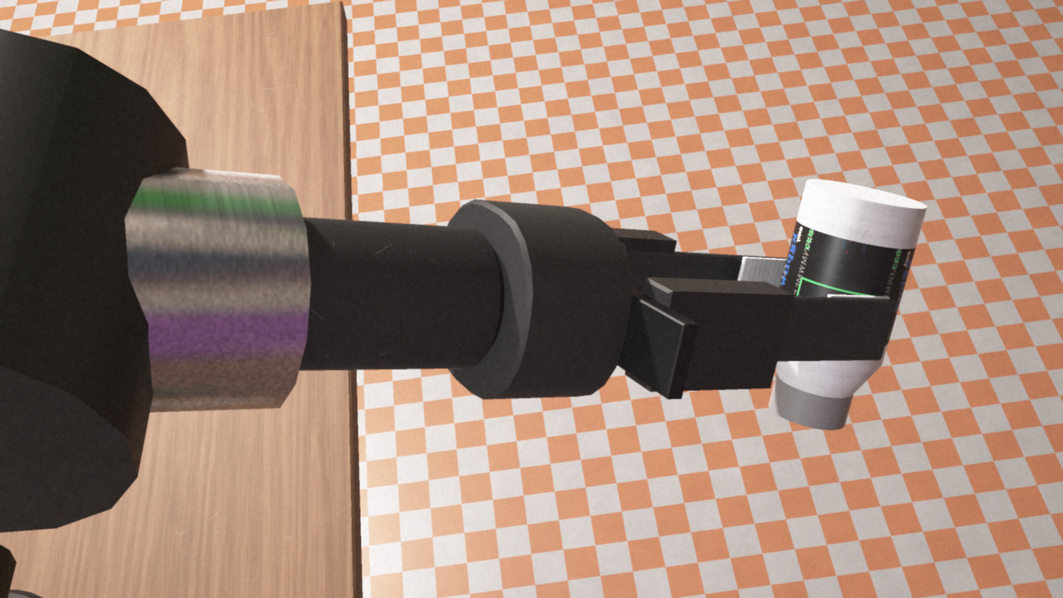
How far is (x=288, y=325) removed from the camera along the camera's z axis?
26.5cm

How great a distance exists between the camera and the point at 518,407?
1782 mm

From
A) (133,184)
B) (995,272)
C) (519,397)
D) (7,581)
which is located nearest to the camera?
(133,184)

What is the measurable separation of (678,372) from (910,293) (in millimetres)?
1697

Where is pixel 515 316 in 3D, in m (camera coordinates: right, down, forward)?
(-0.004, 0.005, 0.304)

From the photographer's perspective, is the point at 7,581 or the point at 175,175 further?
the point at 7,581

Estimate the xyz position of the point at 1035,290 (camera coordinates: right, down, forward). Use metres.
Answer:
(0.884, -0.015, 1.869)

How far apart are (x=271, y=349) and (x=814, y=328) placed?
0.620ft

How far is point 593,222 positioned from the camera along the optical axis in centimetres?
32.6

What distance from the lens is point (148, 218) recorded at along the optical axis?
250mm

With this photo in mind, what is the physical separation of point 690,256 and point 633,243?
0.087ft

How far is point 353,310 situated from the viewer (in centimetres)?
28.4

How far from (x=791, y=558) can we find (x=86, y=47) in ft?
3.87

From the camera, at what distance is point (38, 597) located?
0.70 metres

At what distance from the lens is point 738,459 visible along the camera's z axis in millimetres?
1702

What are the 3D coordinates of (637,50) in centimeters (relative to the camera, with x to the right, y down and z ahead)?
(22.9, -53.7, 230.0)

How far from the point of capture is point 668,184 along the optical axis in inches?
81.25

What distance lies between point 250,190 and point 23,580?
0.60 metres

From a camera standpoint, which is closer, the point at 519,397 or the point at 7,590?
the point at 519,397

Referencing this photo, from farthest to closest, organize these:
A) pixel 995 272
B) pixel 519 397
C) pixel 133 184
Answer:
pixel 995 272 → pixel 519 397 → pixel 133 184

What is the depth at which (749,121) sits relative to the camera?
7.070 ft

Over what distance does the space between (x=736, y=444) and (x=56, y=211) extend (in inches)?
61.79

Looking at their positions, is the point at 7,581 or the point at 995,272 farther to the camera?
the point at 995,272
